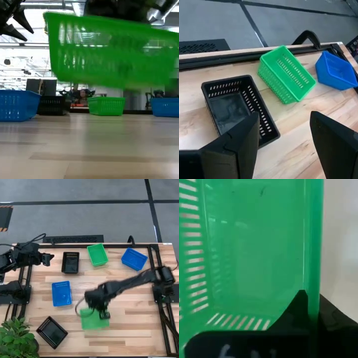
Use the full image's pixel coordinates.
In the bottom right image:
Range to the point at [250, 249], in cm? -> 19.8
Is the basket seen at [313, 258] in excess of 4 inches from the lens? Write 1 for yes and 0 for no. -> 0
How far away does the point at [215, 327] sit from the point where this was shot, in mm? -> 190
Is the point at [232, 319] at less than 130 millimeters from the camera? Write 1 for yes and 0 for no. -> 0
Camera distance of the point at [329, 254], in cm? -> 17.7
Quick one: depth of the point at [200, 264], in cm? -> 20.3
